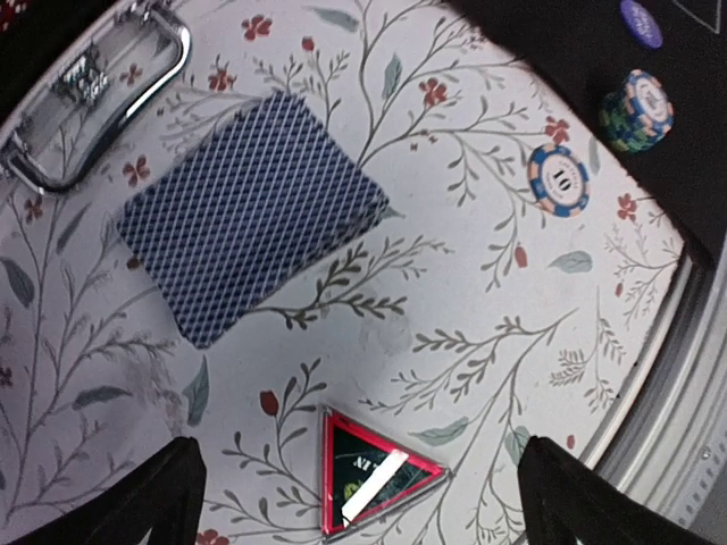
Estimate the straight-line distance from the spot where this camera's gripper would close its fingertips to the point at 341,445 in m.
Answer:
0.064

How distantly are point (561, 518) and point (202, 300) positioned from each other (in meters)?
0.126

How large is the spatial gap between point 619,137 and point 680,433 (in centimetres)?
20.1

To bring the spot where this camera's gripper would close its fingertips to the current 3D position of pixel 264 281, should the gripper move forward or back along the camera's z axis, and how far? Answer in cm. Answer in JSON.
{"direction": "forward", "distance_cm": 3.1}

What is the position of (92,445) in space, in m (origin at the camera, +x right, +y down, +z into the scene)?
(-0.126, 0.084, 0.139)

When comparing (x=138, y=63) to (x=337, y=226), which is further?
(x=138, y=63)

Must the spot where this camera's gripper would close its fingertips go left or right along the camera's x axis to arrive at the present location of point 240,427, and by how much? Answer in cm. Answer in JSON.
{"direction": "left", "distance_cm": 5.2}

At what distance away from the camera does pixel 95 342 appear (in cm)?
14.4

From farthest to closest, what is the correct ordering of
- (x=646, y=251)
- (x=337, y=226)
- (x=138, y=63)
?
(x=646, y=251), (x=138, y=63), (x=337, y=226)

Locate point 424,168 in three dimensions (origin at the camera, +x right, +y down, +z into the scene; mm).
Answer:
(29, -45, 171)

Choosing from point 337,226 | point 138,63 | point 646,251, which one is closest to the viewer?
point 337,226

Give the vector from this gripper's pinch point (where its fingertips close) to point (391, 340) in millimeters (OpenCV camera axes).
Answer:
(13, -21, 69)

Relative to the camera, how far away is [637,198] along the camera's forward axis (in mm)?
191

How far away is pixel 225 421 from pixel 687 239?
289 mm

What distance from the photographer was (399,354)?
0.163 m

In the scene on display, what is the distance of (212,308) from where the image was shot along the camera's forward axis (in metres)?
0.124

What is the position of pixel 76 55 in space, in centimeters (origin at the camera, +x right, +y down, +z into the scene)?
(-12.7, -9.5, 12.3)

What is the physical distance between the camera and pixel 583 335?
0.177 m

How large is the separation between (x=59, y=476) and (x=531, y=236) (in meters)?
0.267

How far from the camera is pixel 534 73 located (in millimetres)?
186

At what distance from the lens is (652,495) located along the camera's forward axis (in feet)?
0.586

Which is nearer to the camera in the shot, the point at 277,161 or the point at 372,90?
the point at 277,161

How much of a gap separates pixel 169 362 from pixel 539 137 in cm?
21.0

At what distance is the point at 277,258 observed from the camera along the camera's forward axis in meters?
0.128

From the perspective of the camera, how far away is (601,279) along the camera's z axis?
0.181 meters

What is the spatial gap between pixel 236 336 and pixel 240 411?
0.033m

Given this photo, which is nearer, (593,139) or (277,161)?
(277,161)
